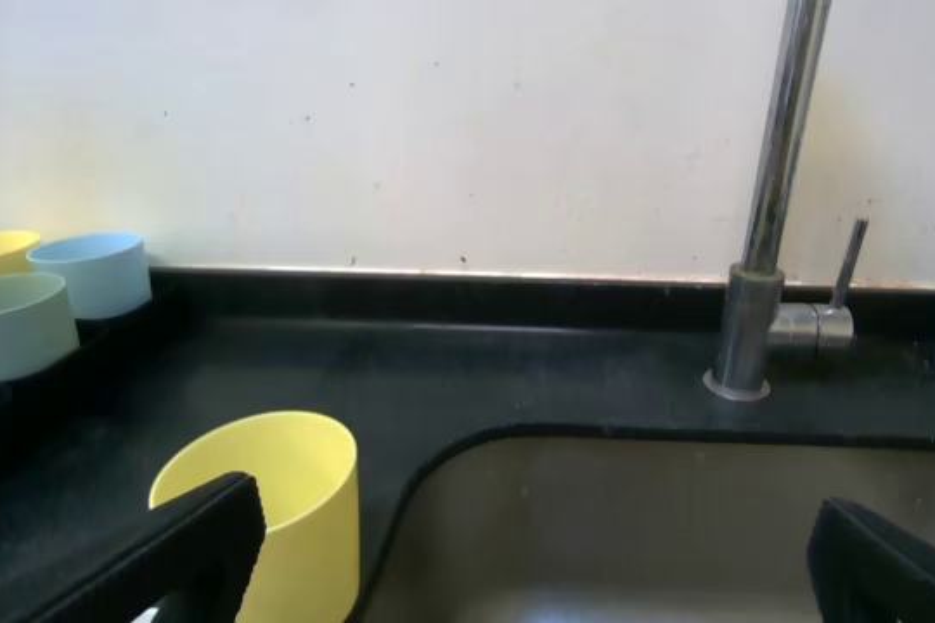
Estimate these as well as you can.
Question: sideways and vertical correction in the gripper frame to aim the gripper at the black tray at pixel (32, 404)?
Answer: Left: 31.9 centimetres / down: 13.8 centimetres

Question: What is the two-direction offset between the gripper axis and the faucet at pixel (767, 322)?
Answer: Right: 15.3 centimetres / down: 11.1 centimetres

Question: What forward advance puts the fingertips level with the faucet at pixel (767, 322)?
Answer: Around 27.3 centimetres

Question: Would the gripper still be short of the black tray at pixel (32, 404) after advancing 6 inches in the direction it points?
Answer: Yes

